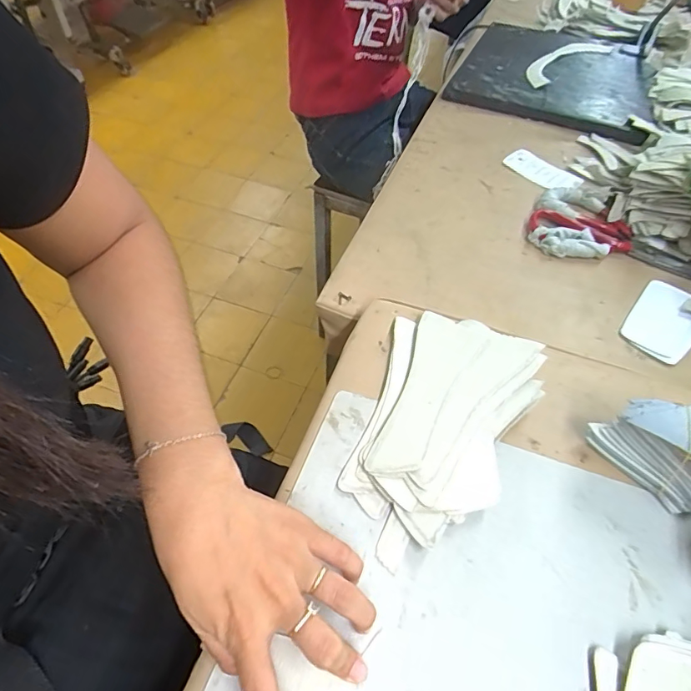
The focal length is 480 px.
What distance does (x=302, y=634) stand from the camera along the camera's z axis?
0.831 ft

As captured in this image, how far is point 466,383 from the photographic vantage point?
1.233 feet

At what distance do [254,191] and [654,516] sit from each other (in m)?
1.72

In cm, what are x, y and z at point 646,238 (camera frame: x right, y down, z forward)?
(35.3, -12.6, 56.0)

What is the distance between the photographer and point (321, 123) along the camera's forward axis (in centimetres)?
90.4

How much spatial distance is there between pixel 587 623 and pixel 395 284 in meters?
0.34

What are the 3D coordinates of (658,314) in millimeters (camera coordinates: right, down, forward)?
(325, -32, 495)

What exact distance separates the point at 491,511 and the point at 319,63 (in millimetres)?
829

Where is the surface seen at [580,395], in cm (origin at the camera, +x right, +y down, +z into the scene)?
(19.7, 4.2, 40.1)

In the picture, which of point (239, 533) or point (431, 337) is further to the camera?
point (431, 337)

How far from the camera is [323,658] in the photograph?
24.8 centimetres

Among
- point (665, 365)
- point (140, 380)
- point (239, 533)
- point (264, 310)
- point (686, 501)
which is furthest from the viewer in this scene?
point (264, 310)

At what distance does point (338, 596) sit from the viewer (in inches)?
10.42

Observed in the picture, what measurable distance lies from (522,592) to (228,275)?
138.9 cm

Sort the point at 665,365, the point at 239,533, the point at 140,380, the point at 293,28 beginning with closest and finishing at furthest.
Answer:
the point at 239,533 → the point at 140,380 → the point at 665,365 → the point at 293,28

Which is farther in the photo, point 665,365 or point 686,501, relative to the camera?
point 665,365

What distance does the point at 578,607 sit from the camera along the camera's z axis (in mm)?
305

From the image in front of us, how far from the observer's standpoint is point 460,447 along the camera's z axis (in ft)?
1.14

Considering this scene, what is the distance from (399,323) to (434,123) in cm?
43.5

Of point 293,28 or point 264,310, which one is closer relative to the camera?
point 293,28

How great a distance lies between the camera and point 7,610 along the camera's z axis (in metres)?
0.27

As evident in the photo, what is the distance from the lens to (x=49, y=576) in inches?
11.24

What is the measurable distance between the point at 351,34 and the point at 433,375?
75.2 cm
